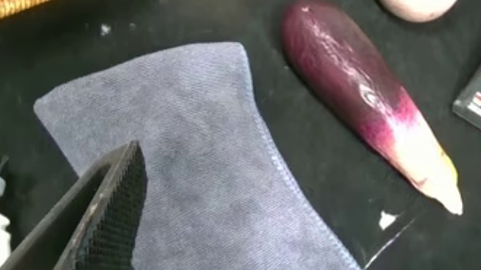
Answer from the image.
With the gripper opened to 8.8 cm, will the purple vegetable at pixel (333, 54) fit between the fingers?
Yes.
